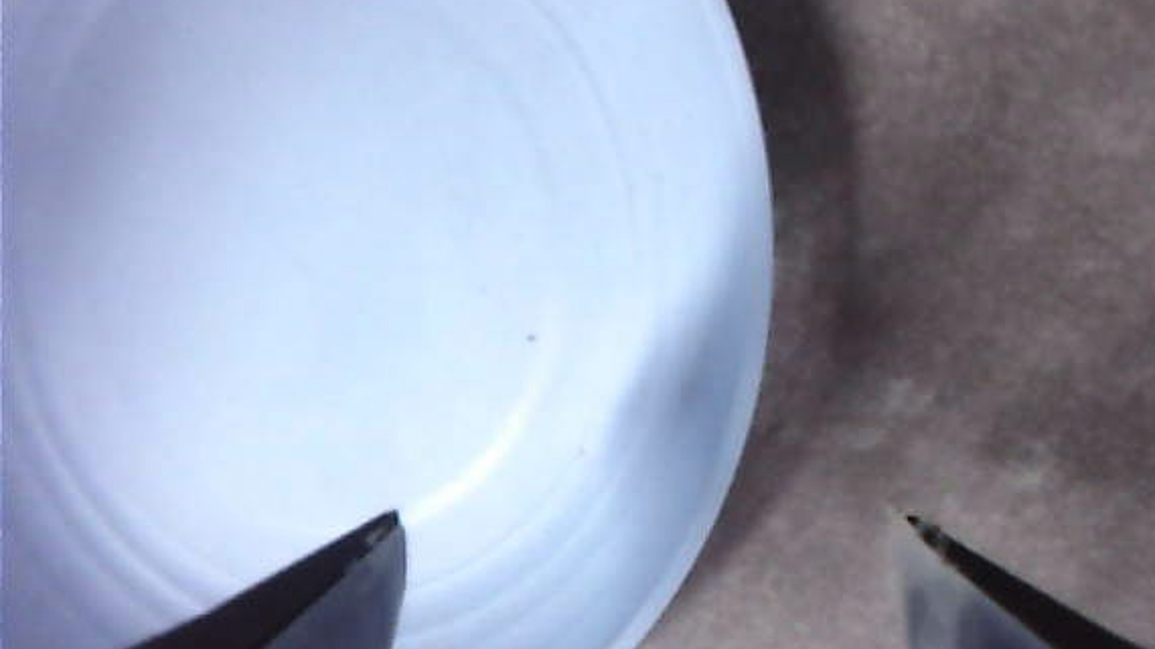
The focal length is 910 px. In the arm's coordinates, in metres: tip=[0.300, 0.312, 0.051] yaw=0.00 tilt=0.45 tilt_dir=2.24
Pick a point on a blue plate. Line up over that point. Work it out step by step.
Blue plate: at (304, 280)
Spot straight below the gripper: (678, 526)
Offset right in the image ≈ -0.083 m
Offset up in the image ≈ 0.039 m
Image right, in the arm's axes = (cos(yaw), sin(yaw)) = (cos(0.00), sin(0.00)) = (1.000, 0.000)
Image up, in the arm's axes = (-sin(yaw), cos(yaw)) = (0.000, 1.000)
Move = offset right × image right + offset up × image up = -0.083 × (1.000, 0.000) + 0.039 × (0.000, 1.000) = (-0.083, 0.039) m
New position = tip + move = (0.300, 0.312) + (-0.083, 0.039) = (0.217, 0.351) m
Length of the move = √((-0.083)² + 0.039²) = 0.092 m
Lined up before the move (within 0.02 m)? 0.092 ≥ 0.02, so no
